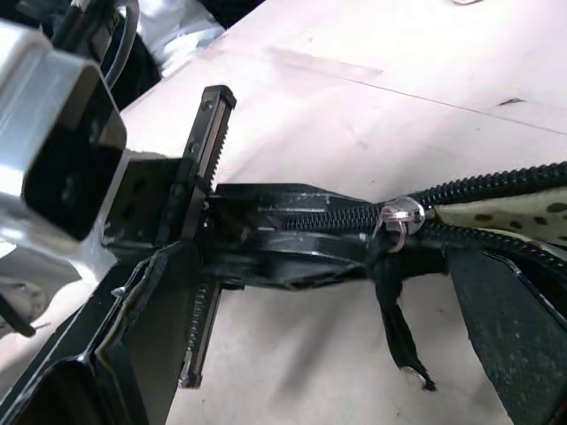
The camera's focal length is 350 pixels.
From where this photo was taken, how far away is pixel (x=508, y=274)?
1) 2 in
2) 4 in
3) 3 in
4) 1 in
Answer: 3
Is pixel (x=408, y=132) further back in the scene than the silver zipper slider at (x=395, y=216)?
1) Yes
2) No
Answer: 1
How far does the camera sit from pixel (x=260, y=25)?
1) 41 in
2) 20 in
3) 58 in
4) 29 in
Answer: 2
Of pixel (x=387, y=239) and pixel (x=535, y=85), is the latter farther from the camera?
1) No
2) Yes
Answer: 2
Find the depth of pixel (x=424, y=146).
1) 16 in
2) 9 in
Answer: 2
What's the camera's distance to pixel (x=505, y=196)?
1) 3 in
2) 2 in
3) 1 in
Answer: 1
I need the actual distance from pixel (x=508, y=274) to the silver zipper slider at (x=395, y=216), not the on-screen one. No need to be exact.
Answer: 1 in
